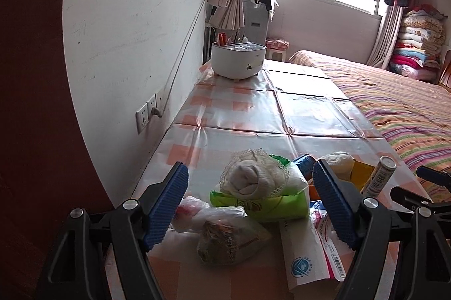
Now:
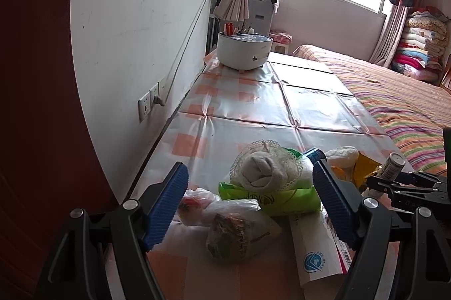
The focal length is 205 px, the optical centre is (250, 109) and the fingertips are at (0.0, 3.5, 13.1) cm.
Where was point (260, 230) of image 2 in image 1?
[248, 236]
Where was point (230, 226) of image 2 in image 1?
[219, 233]
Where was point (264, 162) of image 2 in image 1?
[250, 170]
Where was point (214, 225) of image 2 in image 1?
[204, 231]
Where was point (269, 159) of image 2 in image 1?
[256, 167]
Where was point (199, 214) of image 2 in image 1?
[189, 221]
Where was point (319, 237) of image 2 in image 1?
[306, 242]
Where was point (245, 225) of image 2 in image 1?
[232, 232]
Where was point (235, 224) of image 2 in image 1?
[223, 230]
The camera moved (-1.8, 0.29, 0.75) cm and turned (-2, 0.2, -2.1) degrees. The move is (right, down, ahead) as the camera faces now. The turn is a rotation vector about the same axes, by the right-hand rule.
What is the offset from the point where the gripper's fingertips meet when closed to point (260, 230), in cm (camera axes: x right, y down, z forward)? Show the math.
In image 1: (248, 236)
Lens distortion: too large to triangulate
Estimated depth ≈ 18.5 cm
Right of the camera ≈ 1.0 cm
Down from the camera ≈ 12.6 cm
From the fingertips = (right, down, depth) − fingertips = (1.0, 12.6, 18.5) − (0.0, 3.5, 13.1) = (1.0, 9.1, 5.4) cm
Between the fingers? no
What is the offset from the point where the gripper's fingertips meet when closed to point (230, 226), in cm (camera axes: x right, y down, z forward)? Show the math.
In image 1: (219, 233)
Lens distortion: too large to triangulate
Estimated depth ≈ 17.9 cm
Right of the camera ≈ -2.0 cm
Down from the camera ≈ 11.7 cm
From the fingertips = (right, down, depth) − fingertips = (-2.0, 11.7, 17.9) − (0.0, 3.5, 13.1) = (-2.0, 8.2, 4.8) cm
Between the fingers? no
